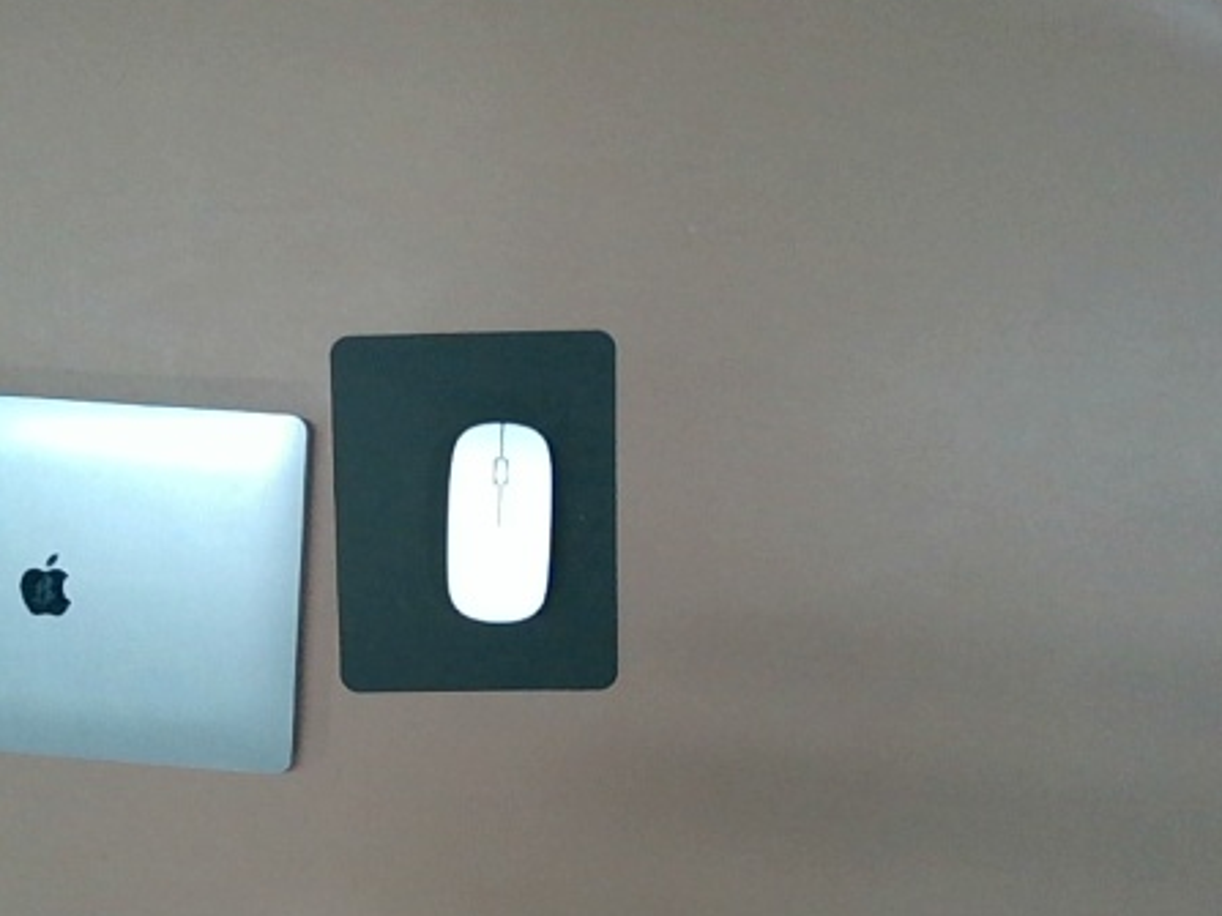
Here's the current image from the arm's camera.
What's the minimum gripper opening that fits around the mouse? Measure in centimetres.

5.9

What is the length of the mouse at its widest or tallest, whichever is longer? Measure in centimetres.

11.6

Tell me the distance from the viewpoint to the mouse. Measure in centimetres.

60.5

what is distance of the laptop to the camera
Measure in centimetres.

62.2

